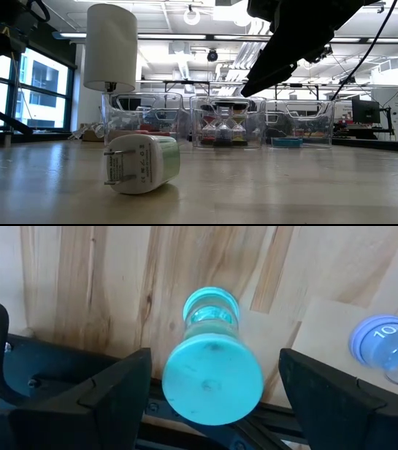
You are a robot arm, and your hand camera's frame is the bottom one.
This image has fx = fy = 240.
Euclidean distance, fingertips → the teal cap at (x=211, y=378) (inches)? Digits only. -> 0.5
